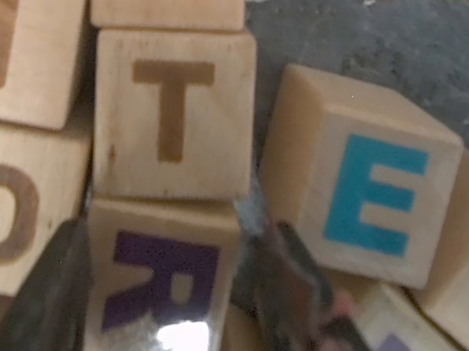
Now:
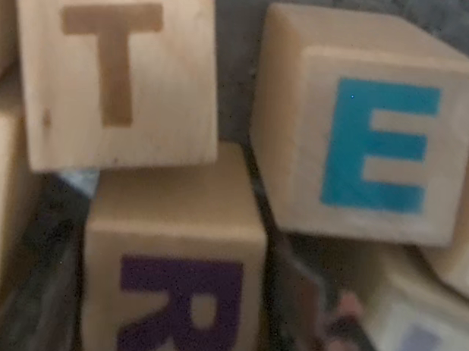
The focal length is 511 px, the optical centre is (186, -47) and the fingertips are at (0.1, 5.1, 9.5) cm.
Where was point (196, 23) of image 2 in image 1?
[240, 82]
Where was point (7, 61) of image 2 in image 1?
[79, 100]
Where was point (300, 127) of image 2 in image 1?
[314, 172]
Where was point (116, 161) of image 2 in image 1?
[166, 192]
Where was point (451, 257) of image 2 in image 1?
[432, 295]
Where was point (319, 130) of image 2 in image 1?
[328, 176]
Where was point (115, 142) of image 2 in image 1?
[167, 175]
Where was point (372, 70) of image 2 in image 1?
[375, 131]
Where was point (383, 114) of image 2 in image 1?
[381, 169]
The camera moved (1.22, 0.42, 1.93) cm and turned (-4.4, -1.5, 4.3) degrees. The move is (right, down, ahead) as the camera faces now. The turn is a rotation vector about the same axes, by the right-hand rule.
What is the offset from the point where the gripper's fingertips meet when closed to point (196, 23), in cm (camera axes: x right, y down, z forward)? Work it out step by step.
Match in image 1: (240, 82)
Lens distortion: small
With the camera's turn undone = (240, 82) rotated by (4.4, 1.5, -4.3) degrees = (261, 37)
Parallax in x = 261 - 196 = 65 px
Pixels from centre = 261 - 186 = 75 px
Depth = (focal length · move right - pixels from centre · move ahead) / parallax = (511 · 1.22 - 75 · 1.93) / 65 = (623.42 - 144.75) / 65 = 478.67 / 65 = 7.4 cm
Right of the camera = (x - centre x) · depth / focal length = (196 - 186) · 7.4 / 511 = 0.1 cm
Down from the camera = (y - centre y) · depth / focal length = (23 - (-47)) · 7.4 / 511 = 1.0 cm
Offset = (right, down, depth) - fingertips = (0.1, 1.0, 7.4) - (0.1, 5.1, 9.5) = (0.0, -4.1, -2.1) cm
Would the fingertips close on that exact spot? no
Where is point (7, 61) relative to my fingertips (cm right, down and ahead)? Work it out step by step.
Match in image 1: (79, 100)
Lens distortion: small
With the camera's turn undone = (79, 100) rotated by (4.4, 1.5, -4.3) degrees = (104, 65)
Parallax in x = 104 - 7 = 97 px
Pixels from centre = 104 - 186 = -82 px
Depth = (focal length · move right - pixels from centre · move ahead) / parallax = (511 · 1.22 - (-82) · 1.93) / 97 = (623.42 - (-158.26)) / 97 = 781.68 / 97 = 8.1 cm
Right of the camera = (x - centre x) · depth / focal length = (7 - 186) · 8.1 / 511 = -2.8 cm
Down from the camera = (y - centre y) · depth / focal length = (61 - (-47)) · 8.1 / 511 = 1.7 cm
Offset = (right, down, depth) - fingertips = (-2.8, 1.7, 8.1) - (0.1, 5.1, 9.5) = (-2.9, -3.4, -1.4) cm
Would the fingertips close on that exact spot? no
